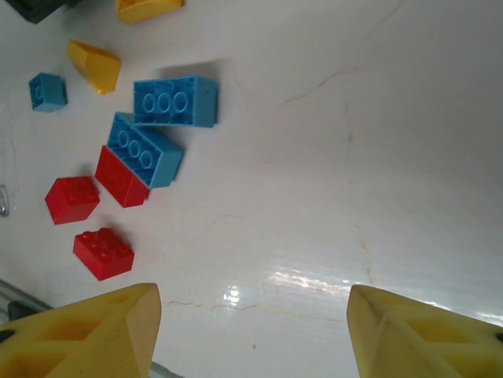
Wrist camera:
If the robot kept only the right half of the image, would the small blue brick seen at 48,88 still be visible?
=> No.
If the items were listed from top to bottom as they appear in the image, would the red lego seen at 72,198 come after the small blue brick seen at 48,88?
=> Yes.
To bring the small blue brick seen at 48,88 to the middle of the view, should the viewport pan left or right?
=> Left.
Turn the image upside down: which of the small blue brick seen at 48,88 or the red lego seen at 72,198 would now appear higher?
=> The red lego.
